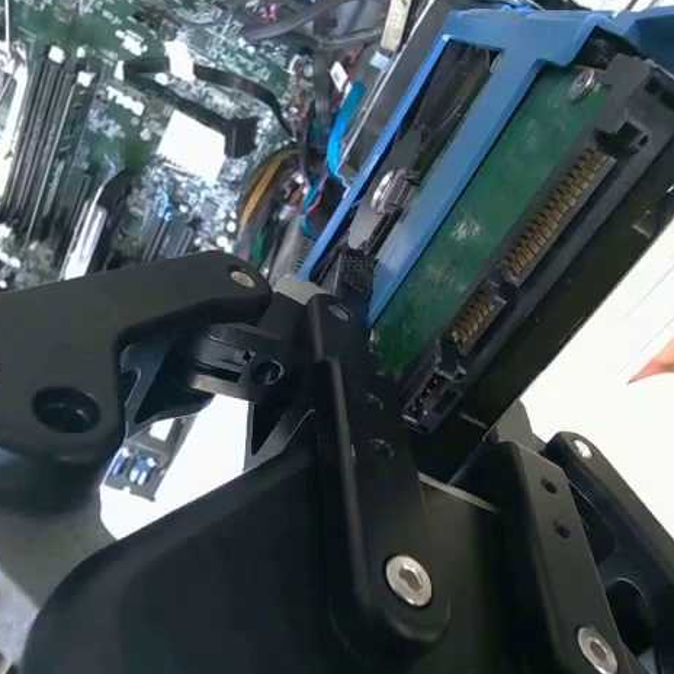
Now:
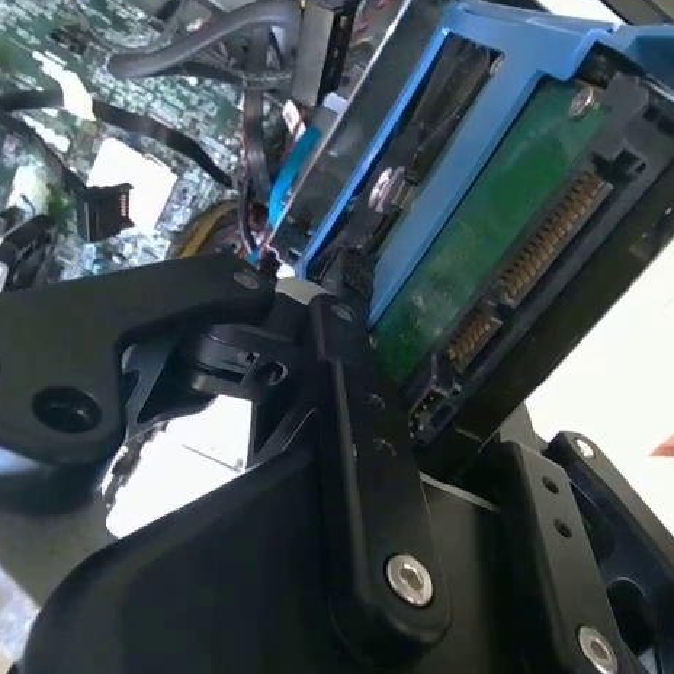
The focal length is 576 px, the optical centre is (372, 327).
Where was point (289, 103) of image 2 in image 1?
[337, 65]
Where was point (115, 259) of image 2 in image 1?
[182, 208]
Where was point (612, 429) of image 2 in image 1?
[608, 346]
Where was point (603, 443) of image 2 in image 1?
[601, 360]
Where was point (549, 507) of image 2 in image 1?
on the gripper
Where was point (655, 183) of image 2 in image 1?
moved
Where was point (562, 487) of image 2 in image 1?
on the gripper
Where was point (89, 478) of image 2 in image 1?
on the gripper
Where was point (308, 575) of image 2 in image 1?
on the gripper
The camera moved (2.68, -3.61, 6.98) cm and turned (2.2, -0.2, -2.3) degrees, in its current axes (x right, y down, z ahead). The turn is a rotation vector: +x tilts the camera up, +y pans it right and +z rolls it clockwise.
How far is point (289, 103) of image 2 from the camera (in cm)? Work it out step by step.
In image 1: (337, 65)
Lens distortion: small
Without the rotation = (337, 65) rotated by (-2.2, 0.2, 2.3) degrees = (350, 90)
Disparity in x = 350 - 289 = 61 px
Pixels from centre = 350 - 372 = -22 px
Depth = (focal length * move right - pixels from centre * move ahead) / disparity = (576 * 2.68 - (-22) * 6.98) / 61 = (1543.68 - (-153.56)) / 61 = 1697.24 / 61 = 27.8 cm
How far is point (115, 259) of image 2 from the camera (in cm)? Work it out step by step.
In image 1: (182, 208)
Lens distortion: small
Without the rotation = (182, 208) rotated by (-2.2, 0.2, 2.3) degrees = (190, 224)
Disparity in x = 190 - 115 = 75 px
Pixels from centre = 190 - 372 = -182 px
Depth = (focal length * move right - pixels from centre * move ahead) / disparity = (576 * 2.68 - (-182) * 6.98) / 75 = (1543.68 - (-1270.36)) / 75 = 2814.04 / 75 = 37.5 cm
